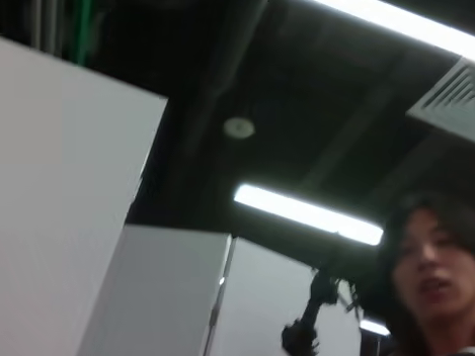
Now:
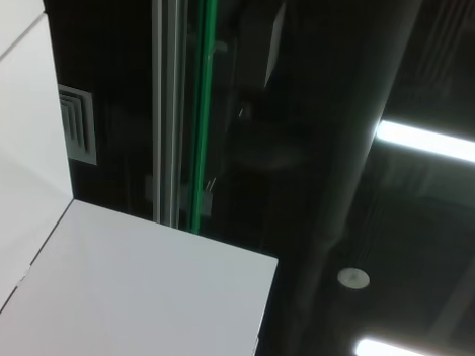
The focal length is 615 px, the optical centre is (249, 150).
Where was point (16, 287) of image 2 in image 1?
out of view
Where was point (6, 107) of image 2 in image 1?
out of view
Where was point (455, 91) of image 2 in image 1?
out of view
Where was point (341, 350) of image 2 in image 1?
[221, 195]
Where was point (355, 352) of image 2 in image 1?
[234, 197]
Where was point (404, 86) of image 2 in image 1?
out of view
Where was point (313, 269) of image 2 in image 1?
[200, 116]
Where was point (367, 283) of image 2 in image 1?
[251, 133]
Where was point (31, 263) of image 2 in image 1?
out of view
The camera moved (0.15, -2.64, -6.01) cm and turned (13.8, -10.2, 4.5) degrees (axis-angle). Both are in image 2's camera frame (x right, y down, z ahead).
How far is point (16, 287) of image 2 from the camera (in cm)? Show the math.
In image 1: out of view, so can't triangulate
Depth by eye ~ 94.0 cm
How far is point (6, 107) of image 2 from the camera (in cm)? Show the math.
In image 1: out of view, so can't triangulate
Depth by eye ~ 77.4 cm
